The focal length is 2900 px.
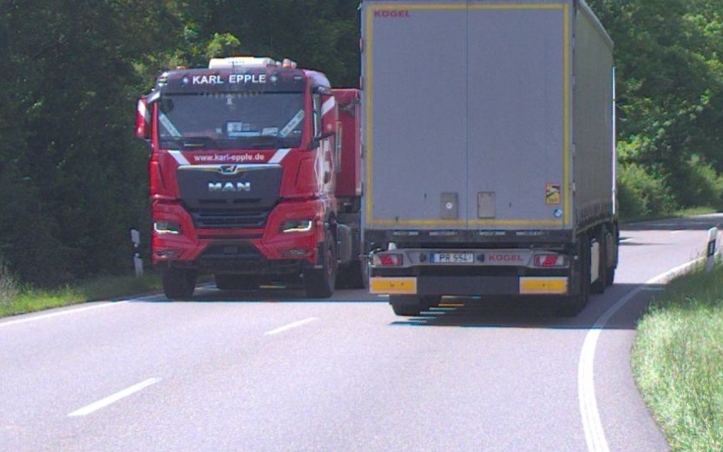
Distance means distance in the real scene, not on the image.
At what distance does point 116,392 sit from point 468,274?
12.3 meters

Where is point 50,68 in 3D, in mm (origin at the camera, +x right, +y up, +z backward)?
(-4983, 2498, -46485)

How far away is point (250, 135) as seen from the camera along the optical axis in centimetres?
4328

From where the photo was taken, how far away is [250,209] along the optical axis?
43307 mm

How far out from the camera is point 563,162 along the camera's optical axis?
33.5 m

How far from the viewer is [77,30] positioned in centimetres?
5207

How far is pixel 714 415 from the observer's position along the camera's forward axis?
1832 cm

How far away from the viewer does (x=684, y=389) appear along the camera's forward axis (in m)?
21.7

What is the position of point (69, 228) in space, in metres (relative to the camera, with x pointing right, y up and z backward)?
(-4.77, -0.03, -47.52)

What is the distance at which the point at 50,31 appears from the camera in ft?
154

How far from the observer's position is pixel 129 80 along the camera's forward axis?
2046 inches

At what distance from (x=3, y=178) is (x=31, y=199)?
102cm

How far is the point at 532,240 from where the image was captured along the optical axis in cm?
3360

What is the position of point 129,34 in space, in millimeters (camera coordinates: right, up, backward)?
(-4209, 3458, -52801)
